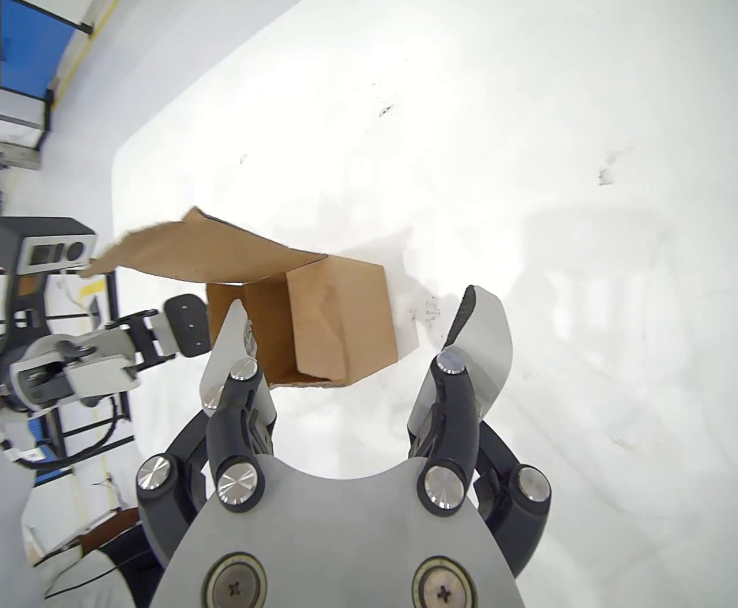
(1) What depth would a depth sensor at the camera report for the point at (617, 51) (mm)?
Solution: Roughly 137 millimetres.
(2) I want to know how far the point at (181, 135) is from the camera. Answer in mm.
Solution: Roughly 381 millimetres.
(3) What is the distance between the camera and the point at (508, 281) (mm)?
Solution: Roughly 181 millimetres.
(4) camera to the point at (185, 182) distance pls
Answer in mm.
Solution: Roughly 378 millimetres.
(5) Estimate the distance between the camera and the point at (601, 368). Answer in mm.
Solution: Roughly 156 millimetres.
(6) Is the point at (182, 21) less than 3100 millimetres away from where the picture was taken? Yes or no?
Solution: Yes.
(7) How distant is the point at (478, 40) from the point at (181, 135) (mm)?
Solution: Roughly 392 millimetres.
